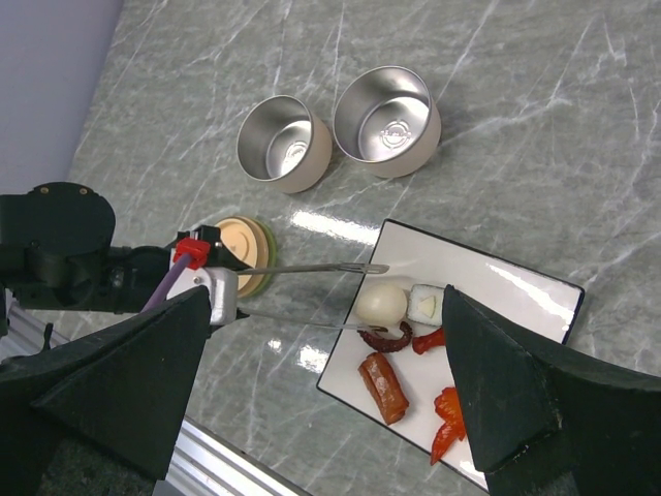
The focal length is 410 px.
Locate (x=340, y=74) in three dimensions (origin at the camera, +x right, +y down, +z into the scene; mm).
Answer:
(3, -238, 564)

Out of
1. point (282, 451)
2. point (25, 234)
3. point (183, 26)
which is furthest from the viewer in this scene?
point (183, 26)

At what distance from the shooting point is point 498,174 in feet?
1.467

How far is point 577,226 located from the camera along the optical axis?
40.4 centimetres

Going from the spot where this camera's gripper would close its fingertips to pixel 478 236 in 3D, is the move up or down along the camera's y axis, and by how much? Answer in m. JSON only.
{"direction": "up", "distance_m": 0.029}

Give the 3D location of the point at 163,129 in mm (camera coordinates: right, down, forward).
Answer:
(-307, -204, 712)

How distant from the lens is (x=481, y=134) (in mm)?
463

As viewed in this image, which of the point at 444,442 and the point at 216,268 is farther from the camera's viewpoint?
the point at 444,442

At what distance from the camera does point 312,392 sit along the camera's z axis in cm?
50.2

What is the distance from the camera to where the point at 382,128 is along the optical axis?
51.2 cm

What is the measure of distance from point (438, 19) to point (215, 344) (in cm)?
53.0

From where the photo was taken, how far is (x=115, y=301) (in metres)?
0.323

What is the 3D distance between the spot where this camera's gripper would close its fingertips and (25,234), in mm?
214

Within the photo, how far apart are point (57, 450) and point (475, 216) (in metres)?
0.436

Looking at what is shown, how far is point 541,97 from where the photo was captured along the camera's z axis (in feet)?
1.445

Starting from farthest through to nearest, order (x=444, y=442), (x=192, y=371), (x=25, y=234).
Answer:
(x=444, y=442) → (x=25, y=234) → (x=192, y=371)

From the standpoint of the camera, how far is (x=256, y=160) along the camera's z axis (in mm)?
563

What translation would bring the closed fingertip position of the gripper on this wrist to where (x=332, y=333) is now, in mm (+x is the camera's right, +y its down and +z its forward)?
(-2, 90, 354)

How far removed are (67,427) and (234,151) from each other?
592 mm

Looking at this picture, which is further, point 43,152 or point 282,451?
point 43,152

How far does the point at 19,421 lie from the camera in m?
0.062

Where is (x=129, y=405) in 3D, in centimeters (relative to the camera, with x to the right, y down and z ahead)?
(-4.9, 3.7, 9.4)

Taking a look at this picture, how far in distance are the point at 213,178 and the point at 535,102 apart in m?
0.460

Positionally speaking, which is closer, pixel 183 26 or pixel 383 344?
pixel 383 344

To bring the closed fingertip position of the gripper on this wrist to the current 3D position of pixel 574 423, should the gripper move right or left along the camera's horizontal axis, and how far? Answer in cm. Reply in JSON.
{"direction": "right", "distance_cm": 4.3}

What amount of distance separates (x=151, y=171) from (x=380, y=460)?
1.923ft

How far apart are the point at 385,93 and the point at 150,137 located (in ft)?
1.498
